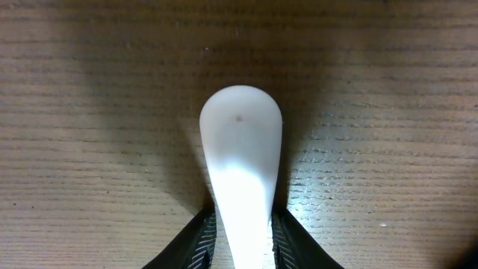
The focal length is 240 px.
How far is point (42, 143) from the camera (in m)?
0.073
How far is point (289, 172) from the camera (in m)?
0.079
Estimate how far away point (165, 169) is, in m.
0.079
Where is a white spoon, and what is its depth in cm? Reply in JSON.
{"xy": [241, 118], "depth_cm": 6.5}
